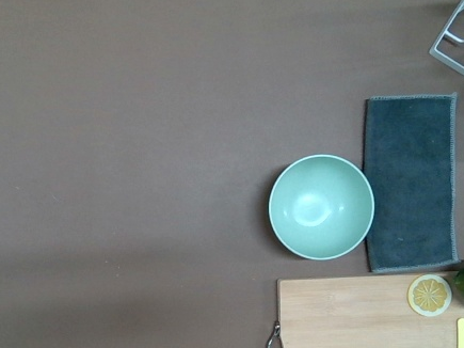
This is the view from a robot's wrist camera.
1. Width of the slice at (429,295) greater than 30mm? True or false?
true
